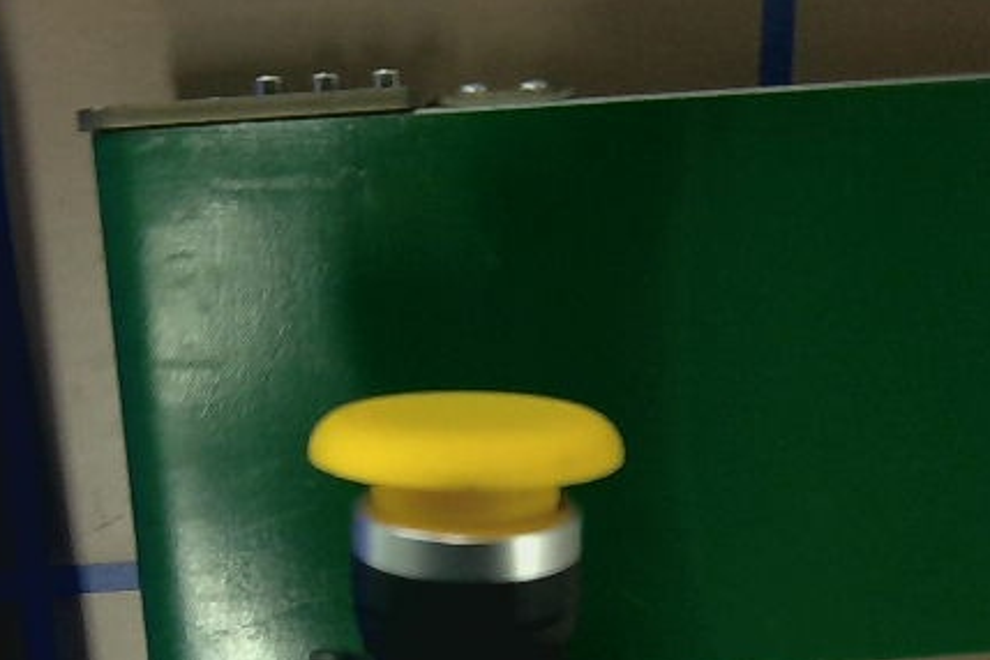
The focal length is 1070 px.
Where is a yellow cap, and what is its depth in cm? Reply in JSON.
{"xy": [465, 462], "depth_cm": 15.5}
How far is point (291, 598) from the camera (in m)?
0.281
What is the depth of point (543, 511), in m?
0.159
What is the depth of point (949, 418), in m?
0.273
